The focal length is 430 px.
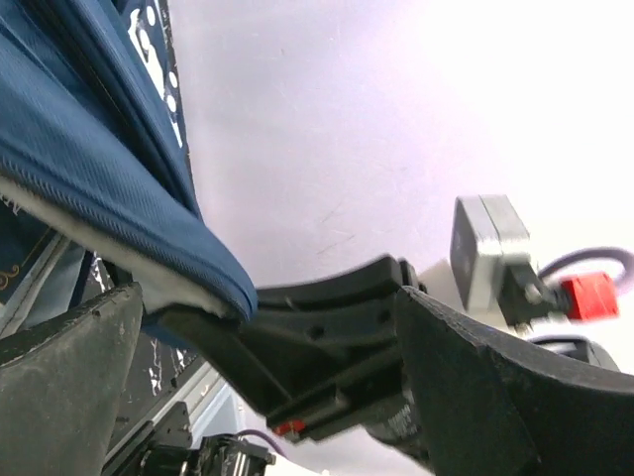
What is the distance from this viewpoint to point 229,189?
679mm

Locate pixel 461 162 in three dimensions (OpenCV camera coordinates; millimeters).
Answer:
(199, -106, 621)

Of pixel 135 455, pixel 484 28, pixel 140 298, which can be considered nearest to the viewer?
pixel 140 298

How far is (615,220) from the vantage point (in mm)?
586

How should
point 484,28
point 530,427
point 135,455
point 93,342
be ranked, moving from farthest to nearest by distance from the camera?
point 484,28, point 135,455, point 93,342, point 530,427

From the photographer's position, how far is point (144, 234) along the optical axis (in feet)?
0.423

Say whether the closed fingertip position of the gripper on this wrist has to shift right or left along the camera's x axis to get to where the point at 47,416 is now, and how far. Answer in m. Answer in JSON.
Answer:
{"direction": "left", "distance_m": 0.038}

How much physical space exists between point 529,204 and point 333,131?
11.31 inches

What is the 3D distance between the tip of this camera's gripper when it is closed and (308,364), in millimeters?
76

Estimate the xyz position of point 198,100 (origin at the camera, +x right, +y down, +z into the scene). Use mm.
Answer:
(-186, -215, 656)

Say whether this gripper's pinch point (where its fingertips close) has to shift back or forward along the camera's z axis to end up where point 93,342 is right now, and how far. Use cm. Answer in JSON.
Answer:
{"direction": "back", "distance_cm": 4.4}

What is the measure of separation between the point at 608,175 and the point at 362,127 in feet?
1.046

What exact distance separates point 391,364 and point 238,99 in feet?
1.791

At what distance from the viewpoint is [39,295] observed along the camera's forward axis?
1.126 feet

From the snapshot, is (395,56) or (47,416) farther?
(395,56)

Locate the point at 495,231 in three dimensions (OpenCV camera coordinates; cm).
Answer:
(7.4, -0.3, 18.7)

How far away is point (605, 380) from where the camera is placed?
0.237 feet

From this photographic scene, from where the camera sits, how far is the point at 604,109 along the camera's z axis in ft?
1.860

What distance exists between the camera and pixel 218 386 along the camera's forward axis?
68.1 cm

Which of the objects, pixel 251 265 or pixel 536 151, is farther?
pixel 251 265

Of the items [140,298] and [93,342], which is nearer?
[93,342]

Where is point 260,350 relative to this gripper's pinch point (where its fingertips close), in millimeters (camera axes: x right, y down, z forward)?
(-11, 38, 66)

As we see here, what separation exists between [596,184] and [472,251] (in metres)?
0.497

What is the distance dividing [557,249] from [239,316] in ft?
1.788

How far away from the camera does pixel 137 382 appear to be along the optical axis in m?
0.477

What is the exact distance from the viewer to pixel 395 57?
23.82 inches

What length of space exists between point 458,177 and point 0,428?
0.623 metres
